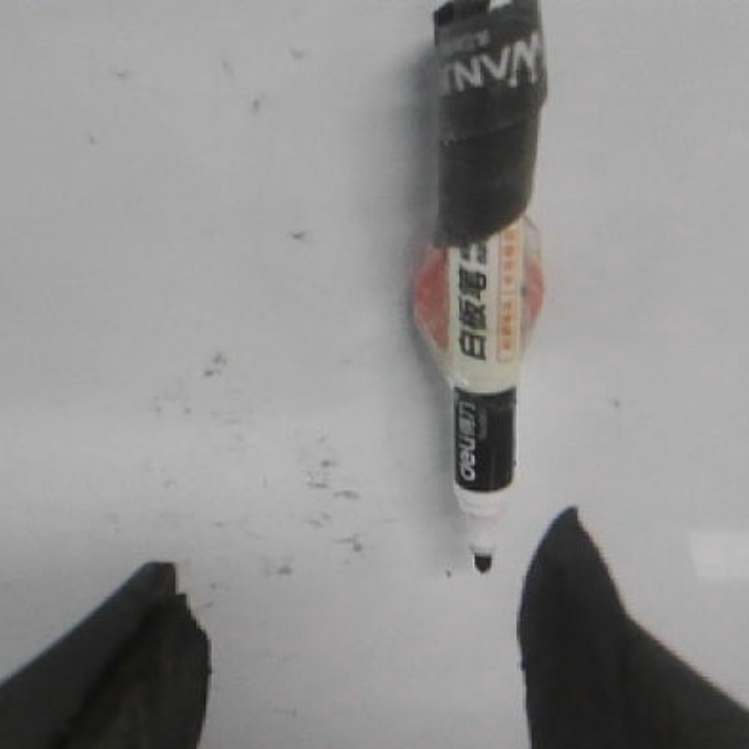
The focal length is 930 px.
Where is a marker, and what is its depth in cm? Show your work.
Pixel: (479, 296)
Edge pixels: (416, 285), (542, 287)
Size in the image = sqrt((542 - 416)**2 + (287 - 285)**2) = 126 px
Actual size ~ 2.9 cm
Distance = focal length * actual size / size in the image = 930 * 2.9 / 126 = 21.4 cm
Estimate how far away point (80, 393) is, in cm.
24.3
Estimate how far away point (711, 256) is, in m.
0.219
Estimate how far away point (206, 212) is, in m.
0.217
